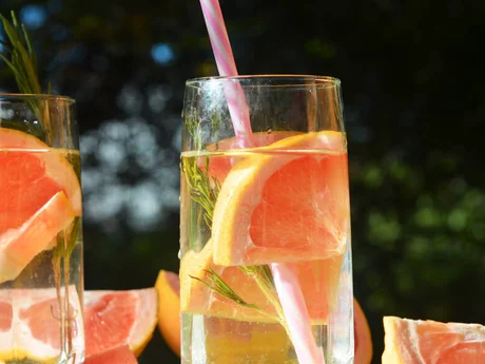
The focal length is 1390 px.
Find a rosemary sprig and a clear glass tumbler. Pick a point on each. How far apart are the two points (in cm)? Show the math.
Rosemary sprig: at (32, 83), depth ~ 65.1 cm
Clear glass tumbler: at (6, 249), depth ~ 60.3 cm
Gap in the image plane ~ 7.6 cm
Depth gap = 65.1 - 60.3 = 4.8 cm
Straight-line distance = sqrt(gap in the image plane**2 + depth gap**2) = sqrt(7.6**2 + 4.8**2) = 9.0 cm
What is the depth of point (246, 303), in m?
0.543
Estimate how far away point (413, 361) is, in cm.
57.1
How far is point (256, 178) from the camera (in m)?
0.536
